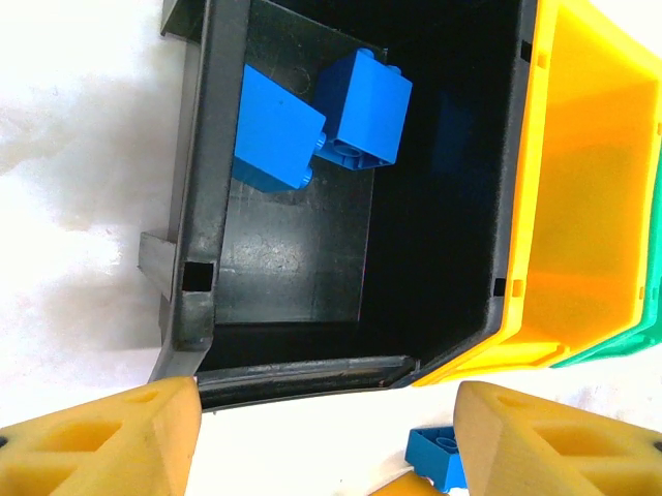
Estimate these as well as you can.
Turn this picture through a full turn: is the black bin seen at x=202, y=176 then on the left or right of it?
left

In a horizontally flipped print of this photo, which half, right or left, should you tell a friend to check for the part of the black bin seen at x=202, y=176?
right

